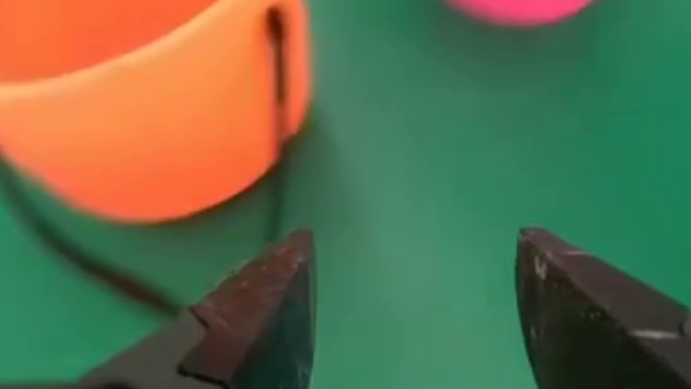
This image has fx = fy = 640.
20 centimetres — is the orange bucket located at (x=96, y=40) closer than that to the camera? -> No
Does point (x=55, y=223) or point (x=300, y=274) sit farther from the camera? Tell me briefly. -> Farther: point (x=55, y=223)
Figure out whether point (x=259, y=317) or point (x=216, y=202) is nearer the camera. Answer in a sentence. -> Point (x=259, y=317) is nearer.
